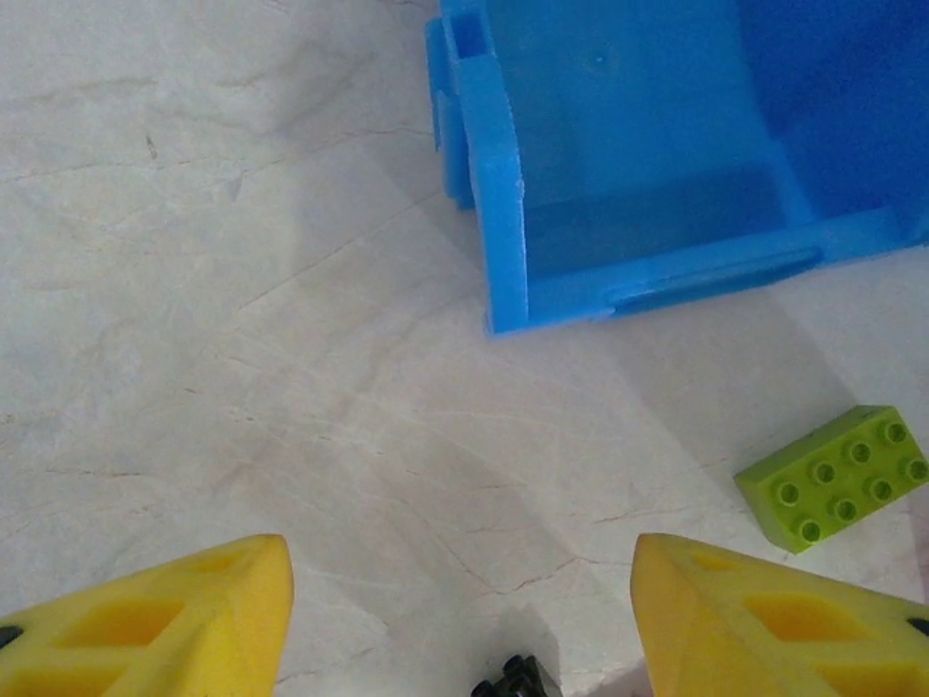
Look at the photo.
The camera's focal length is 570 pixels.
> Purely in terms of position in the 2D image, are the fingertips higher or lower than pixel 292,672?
higher
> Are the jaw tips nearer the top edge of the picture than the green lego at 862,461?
nope
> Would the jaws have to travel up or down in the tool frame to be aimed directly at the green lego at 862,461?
down
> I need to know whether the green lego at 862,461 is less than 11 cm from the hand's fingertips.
nope
